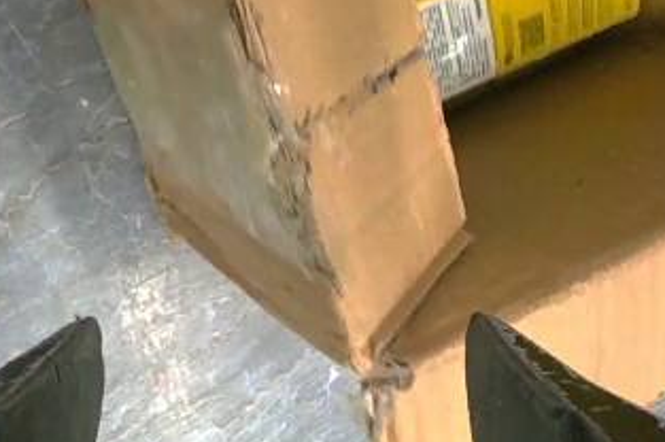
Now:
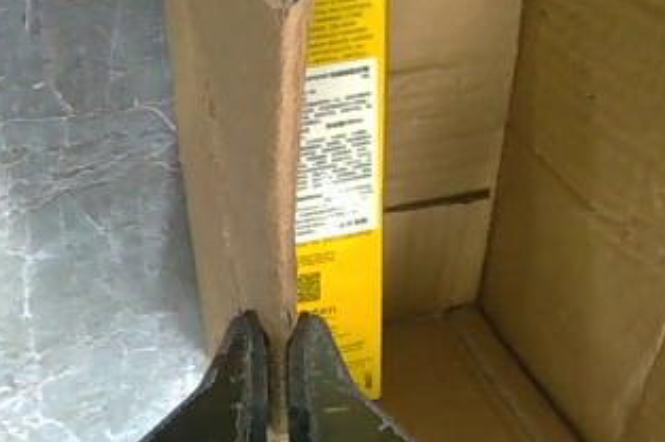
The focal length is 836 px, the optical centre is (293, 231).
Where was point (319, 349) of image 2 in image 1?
on the gripper
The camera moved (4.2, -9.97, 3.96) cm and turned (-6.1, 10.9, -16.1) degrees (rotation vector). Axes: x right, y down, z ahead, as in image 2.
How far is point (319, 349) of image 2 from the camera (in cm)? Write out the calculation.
Match in image 1: it moves with the camera, so can't triangulate
Depth: about 12.6 cm
